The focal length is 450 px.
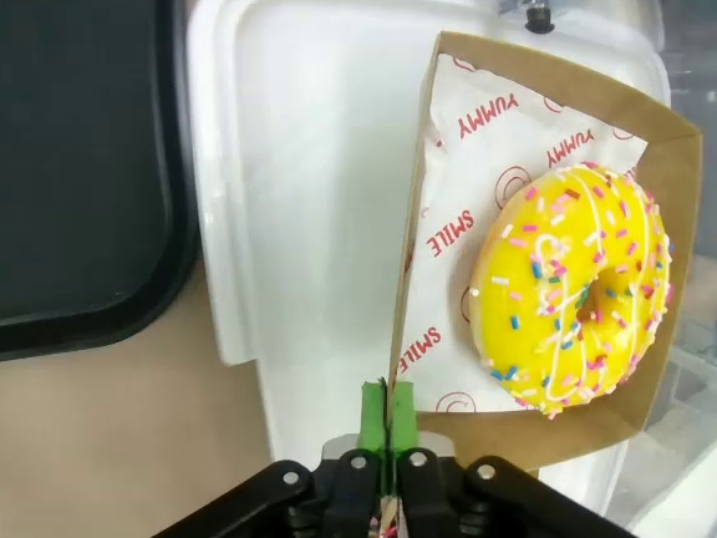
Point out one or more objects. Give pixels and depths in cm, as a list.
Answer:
- yellow-glazed sprinkled donut (576, 289): 12.5 cm

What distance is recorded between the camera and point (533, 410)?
0.554ft

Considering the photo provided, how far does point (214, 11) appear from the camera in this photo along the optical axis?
153 mm

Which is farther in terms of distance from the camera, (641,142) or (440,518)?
(641,142)

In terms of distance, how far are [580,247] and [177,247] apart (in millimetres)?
161

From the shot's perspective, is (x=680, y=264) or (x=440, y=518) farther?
(x=680, y=264)

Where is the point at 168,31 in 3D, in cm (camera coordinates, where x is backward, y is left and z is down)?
(-16.6, 8.4, -10.4)

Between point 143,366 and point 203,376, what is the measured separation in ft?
0.102

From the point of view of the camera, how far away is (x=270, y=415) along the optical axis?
0.678 feet

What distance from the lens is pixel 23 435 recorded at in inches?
7.31

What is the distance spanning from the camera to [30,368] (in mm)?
180

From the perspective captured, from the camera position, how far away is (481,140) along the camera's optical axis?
0.140m

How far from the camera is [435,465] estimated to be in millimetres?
94

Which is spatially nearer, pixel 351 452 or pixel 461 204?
pixel 351 452

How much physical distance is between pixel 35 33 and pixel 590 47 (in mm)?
311

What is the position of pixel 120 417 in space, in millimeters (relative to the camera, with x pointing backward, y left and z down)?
(-203, 125, 77)

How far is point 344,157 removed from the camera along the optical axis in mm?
198

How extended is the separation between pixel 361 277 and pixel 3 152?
185mm
